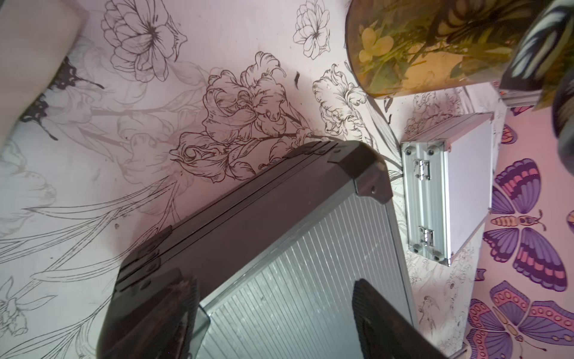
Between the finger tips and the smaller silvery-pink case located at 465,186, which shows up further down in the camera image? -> the finger tips
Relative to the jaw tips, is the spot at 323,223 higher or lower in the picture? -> higher
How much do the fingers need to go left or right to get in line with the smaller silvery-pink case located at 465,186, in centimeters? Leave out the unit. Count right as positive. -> 32.9
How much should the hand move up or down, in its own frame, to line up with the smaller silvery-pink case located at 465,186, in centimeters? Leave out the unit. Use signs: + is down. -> 8.6
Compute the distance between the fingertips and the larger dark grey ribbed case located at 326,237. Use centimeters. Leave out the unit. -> 5.5
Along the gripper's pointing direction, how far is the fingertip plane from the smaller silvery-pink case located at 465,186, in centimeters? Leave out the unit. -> 24.3
